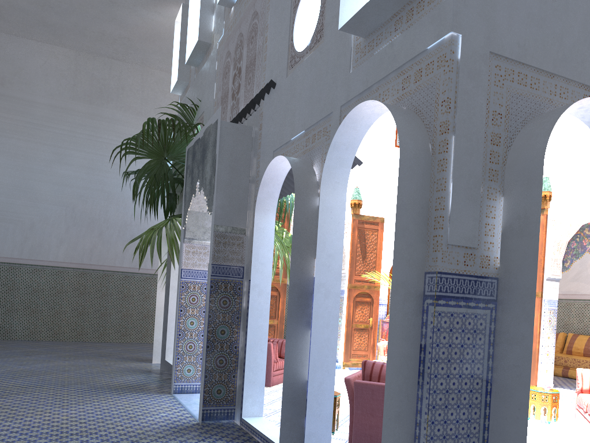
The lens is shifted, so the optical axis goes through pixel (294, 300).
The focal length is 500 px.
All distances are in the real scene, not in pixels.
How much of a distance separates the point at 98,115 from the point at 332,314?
8392mm

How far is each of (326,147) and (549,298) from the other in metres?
5.34

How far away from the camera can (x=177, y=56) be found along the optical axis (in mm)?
6858

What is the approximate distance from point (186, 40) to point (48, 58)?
390cm

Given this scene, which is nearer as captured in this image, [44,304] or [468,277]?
[468,277]

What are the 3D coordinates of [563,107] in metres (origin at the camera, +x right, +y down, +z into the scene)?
(1.02, -0.74, 1.93)

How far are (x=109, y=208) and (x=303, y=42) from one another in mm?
4485

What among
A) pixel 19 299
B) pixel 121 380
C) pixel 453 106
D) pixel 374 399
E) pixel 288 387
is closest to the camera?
pixel 453 106

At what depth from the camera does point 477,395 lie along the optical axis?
197cm

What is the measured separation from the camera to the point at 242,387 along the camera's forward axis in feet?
12.6

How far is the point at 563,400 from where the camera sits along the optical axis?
6481 millimetres

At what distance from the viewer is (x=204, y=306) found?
16.2 ft

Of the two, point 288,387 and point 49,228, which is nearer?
point 288,387

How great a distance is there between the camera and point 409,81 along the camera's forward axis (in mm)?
2098

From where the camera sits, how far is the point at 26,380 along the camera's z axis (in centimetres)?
507

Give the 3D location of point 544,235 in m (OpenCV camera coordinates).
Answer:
(3.36, -0.89, 6.81)

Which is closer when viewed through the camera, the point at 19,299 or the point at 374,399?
the point at 374,399

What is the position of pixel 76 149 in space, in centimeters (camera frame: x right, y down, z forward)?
(-392, -272, 904)

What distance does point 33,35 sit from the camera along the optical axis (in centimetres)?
855

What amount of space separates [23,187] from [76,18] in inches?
114

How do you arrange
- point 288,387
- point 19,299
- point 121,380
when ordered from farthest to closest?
point 19,299
point 121,380
point 288,387

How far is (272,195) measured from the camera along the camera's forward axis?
335cm

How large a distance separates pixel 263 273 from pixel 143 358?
15.0 ft
